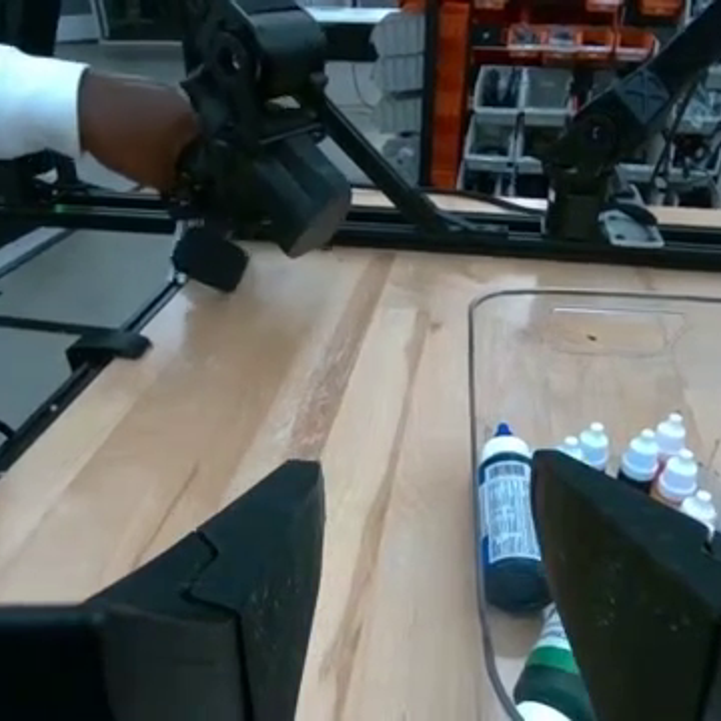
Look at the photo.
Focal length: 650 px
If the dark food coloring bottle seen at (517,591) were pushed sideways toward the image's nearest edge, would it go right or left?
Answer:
right
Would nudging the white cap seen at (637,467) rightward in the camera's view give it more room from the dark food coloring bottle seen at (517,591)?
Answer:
yes
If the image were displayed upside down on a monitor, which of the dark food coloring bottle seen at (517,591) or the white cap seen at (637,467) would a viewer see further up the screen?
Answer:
the dark food coloring bottle
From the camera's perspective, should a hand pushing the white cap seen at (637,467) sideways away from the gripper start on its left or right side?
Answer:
left
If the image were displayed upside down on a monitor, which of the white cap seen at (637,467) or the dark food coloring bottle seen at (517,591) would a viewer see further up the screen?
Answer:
the dark food coloring bottle
